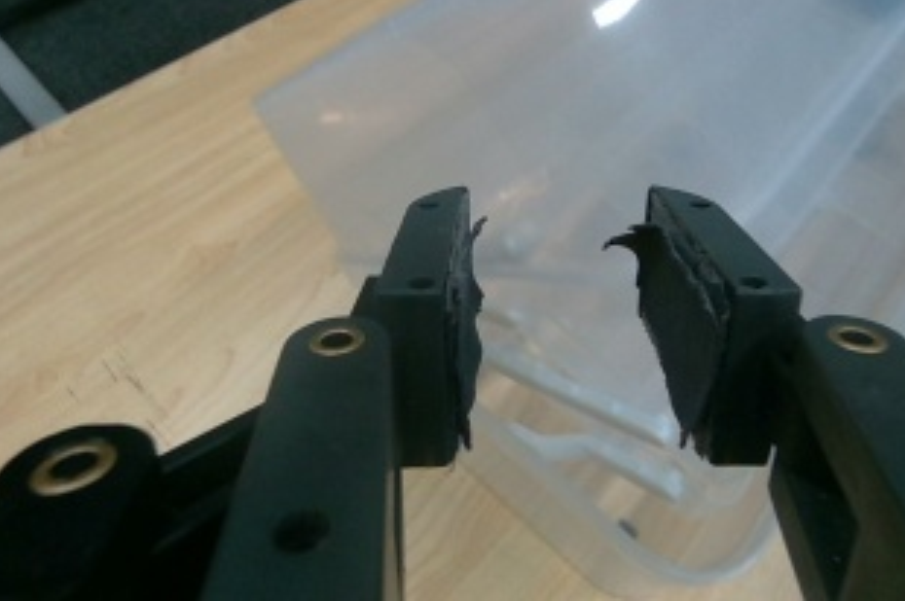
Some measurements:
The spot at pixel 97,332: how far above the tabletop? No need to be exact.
0 cm

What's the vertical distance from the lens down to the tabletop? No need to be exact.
34 cm

